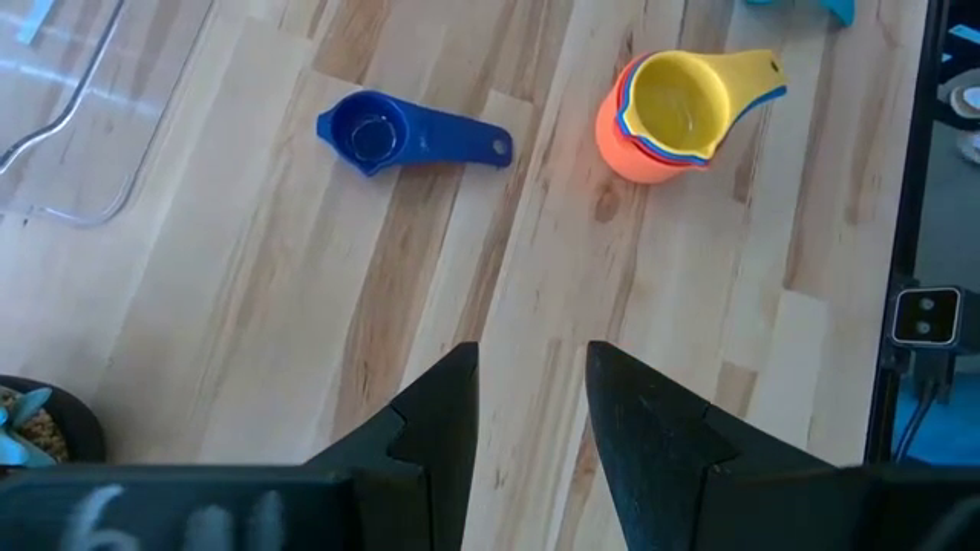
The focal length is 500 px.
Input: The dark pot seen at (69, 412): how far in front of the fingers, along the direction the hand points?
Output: About 12.4cm along the axis.
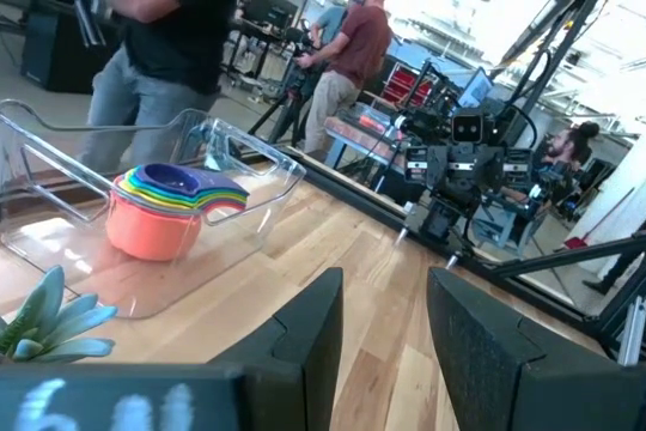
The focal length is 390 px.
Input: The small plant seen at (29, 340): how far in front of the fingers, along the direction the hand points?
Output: About 2.2cm along the axis.
